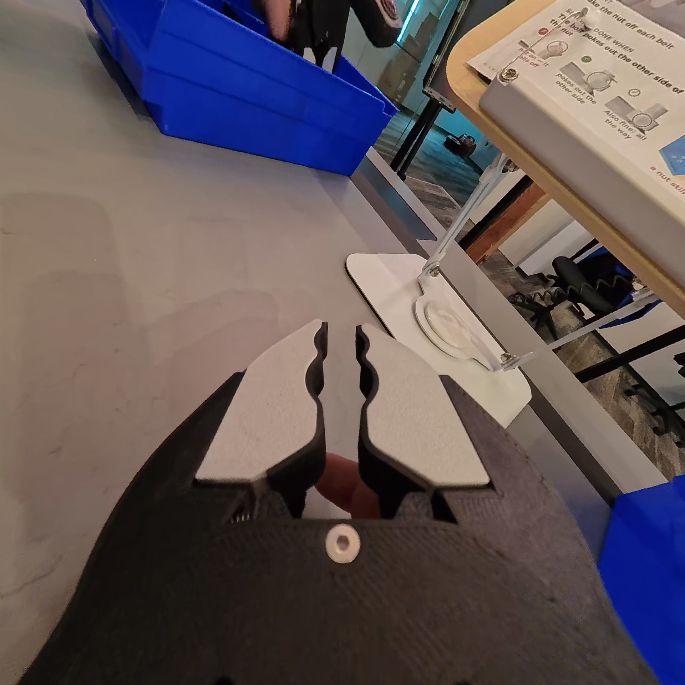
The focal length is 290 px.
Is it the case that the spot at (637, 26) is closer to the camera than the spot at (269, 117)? Yes.
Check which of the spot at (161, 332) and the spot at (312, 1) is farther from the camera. It would be the spot at (312, 1).
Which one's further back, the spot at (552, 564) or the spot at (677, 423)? Probably the spot at (677, 423).
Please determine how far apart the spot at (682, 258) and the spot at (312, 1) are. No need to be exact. Best guess: 0.40 m.
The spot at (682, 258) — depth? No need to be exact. The depth is 0.15 m.
